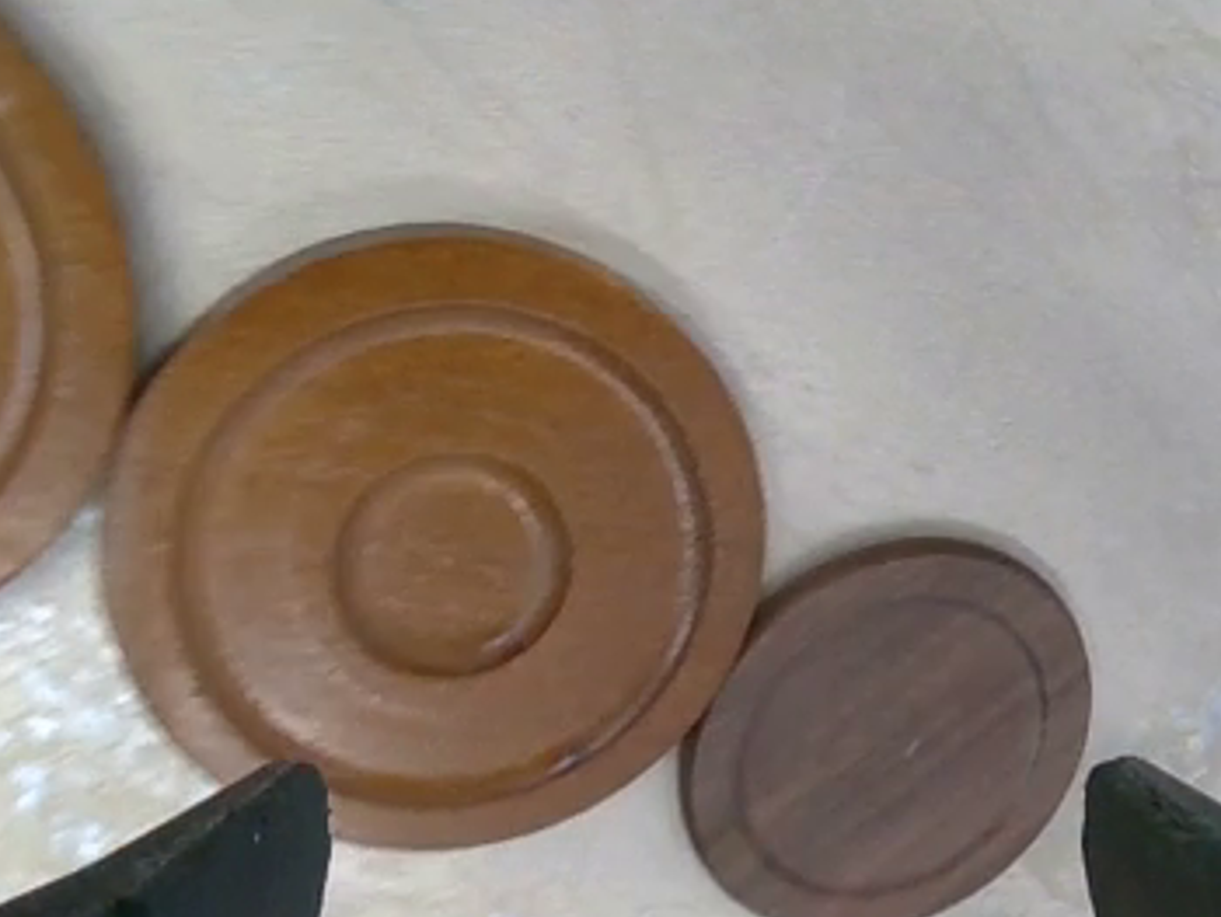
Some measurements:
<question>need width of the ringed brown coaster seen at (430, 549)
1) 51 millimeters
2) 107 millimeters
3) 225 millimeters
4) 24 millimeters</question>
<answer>2)</answer>
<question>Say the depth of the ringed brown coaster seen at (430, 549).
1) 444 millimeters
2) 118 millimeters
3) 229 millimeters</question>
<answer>3)</answer>
